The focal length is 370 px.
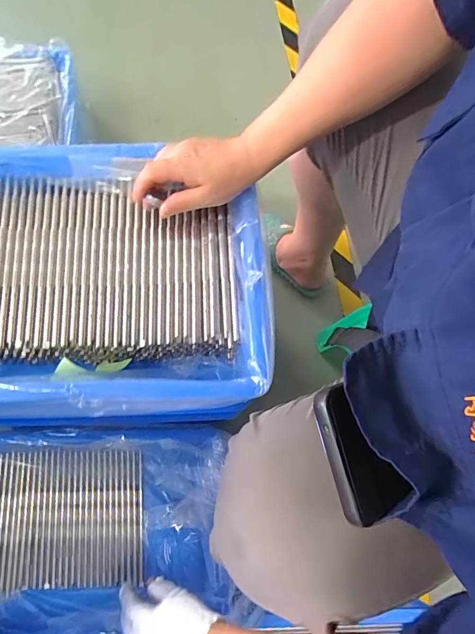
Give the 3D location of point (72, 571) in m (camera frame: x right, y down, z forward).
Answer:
(-0.262, 0.404, 0.513)

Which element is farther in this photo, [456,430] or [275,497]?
[275,497]

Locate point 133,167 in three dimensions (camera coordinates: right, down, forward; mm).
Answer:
(-126, -172, 453)

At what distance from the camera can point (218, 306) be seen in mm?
431

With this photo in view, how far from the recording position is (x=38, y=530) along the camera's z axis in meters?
0.530

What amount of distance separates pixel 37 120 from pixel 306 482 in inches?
30.25

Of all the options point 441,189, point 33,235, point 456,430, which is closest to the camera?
point 456,430

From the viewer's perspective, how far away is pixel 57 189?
1.492ft

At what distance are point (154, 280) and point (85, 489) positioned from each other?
0.385 metres

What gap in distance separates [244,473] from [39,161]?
0.416 meters

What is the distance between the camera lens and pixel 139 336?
1.353 ft

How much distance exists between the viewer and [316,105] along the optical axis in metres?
0.381

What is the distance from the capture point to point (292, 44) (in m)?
1.044

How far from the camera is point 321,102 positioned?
38.0 cm

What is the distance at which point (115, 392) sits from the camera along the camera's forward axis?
1.133 ft

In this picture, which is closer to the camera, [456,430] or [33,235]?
[456,430]

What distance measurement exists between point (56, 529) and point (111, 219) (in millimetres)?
489

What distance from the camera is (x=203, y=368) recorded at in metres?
0.472

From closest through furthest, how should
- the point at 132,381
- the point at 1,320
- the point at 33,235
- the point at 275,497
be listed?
1. the point at 275,497
2. the point at 132,381
3. the point at 1,320
4. the point at 33,235

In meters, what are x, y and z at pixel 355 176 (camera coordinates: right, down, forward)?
(0.128, -0.153, 0.463)

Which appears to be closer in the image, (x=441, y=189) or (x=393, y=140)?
(x=441, y=189)

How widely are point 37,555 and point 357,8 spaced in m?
0.770

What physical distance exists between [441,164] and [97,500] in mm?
611
